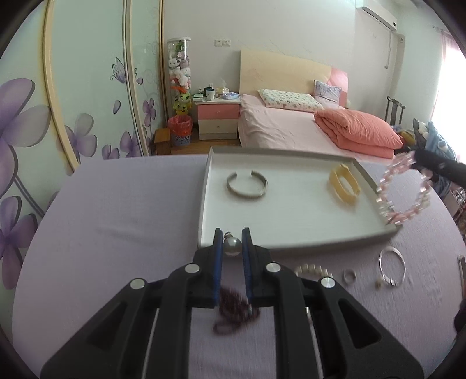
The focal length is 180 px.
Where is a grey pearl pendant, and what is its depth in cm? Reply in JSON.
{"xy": [232, 245], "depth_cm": 11.6}
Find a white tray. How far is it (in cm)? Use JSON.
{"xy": [300, 212], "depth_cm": 26.0}
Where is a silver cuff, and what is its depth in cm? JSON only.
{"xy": [246, 195], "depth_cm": 27.1}
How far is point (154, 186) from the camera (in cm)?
29.2
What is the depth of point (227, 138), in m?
1.941
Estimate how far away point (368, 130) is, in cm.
97.6
